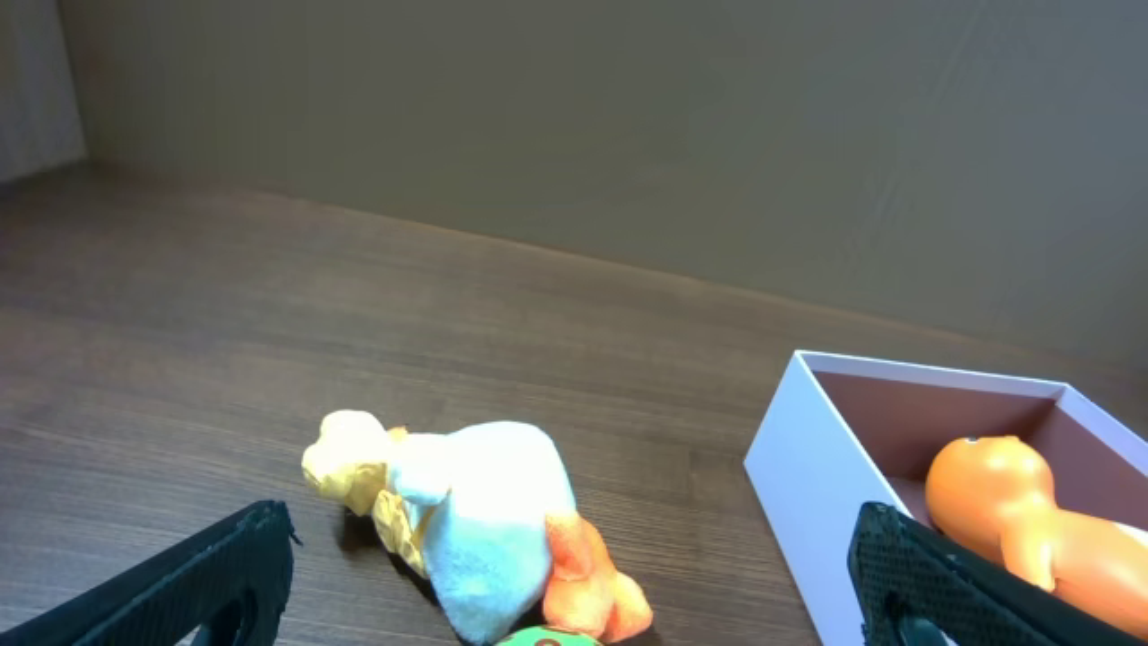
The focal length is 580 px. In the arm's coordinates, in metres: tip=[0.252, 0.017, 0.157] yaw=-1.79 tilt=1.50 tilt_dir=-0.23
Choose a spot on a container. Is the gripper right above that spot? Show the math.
Container: at (817, 505)
Where the gripper would land: below the image
Error right in the image ≈ 0.151 m
Error up in the image ≈ 0.145 m
Image right, in the arm's axes = (cos(yaw), sin(yaw)) = (cos(-1.79), sin(-1.79)) = (-0.217, -0.976)
Image up, in the arm's axes = (-sin(yaw), cos(yaw)) = (0.976, -0.217)
Move = error right × image right + error up × image up = 0.151 × (-0.217, -0.976) + 0.145 × (0.976, -0.217) = (0.109, -0.179) m
New position = tip + move = (0.252, 0.017) + (0.109, -0.179) = (0.361, -0.162) m
Distance to move = √(0.109² + (-0.179)²) = 0.210 m
Lined up (within 0.02 m)? 0.210 ≥ 0.02, so no
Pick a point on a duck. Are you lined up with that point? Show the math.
Duck: at (476, 532)
Where the gripper would land: below the image
Error right in the image ≈ -0.016 m
Error up in the image ≈ 0.097 m
Image right, in the arm's axes = (cos(yaw), sin(yaw)) = (cos(-1.79), sin(-1.79)) = (-0.217, -0.976)
Image up, in the arm's axes = (-sin(yaw), cos(yaw)) = (0.976, -0.217)
Move = error right × image right + error up × image up = -0.016 × (-0.217, -0.976) + 0.097 × (0.976, -0.217) = (0.098, -0.005) m
New position = tip + move = (0.252, 0.017) + (0.098, -0.005) = (0.350, 0.012) m
Distance to move = √(0.098² + (-0.005)²) = 0.098 m
Lined up (within 0.02 m)? 0.098 ≥ 0.02, so no
